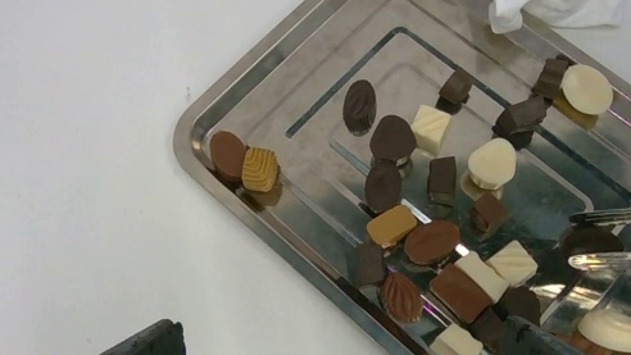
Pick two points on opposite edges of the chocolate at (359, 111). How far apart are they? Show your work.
True span ~ 3.9 cm
Edge pixels: (359, 81), (359, 135)
Span in the image = 135 - 81 = 54 px
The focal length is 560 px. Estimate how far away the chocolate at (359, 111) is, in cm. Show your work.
Distance = focal length * true span / span in the image = 560 * 3.9 / 54 = 40.4 cm
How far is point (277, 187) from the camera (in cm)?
39.3
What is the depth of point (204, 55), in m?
0.427
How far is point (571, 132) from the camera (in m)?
0.395
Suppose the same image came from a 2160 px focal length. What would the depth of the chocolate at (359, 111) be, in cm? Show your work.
Distance = focal length * true span / span in the image = 2160 * 3.9 / 54 = 156.0 cm
